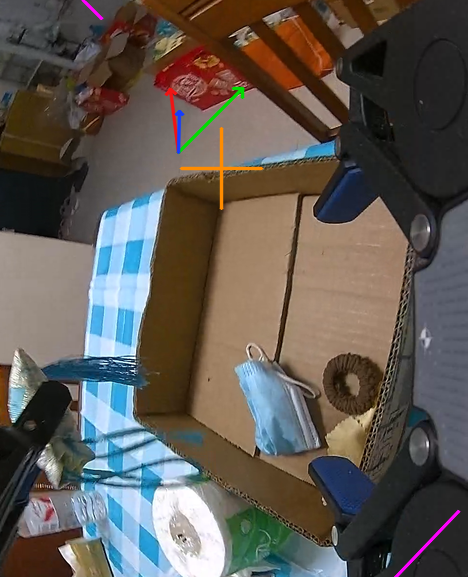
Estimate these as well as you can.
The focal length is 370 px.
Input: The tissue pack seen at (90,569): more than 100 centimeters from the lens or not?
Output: no
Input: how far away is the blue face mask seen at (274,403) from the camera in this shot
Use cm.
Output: 26.7
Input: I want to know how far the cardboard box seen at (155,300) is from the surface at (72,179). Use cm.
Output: 338.4
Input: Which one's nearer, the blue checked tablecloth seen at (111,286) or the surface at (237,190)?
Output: surface at (237,190)
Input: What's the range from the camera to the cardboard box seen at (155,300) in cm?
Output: 35.7
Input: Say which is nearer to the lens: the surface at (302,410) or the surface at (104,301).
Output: surface at (302,410)
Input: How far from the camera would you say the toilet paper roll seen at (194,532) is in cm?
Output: 23.6
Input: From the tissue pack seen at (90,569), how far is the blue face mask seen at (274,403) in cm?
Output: 58.2
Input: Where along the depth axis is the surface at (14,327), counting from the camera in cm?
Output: 176.7
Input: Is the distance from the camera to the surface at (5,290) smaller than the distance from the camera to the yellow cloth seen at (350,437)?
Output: no
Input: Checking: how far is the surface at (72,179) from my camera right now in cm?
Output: 318.9
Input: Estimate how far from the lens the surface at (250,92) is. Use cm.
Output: 154.5
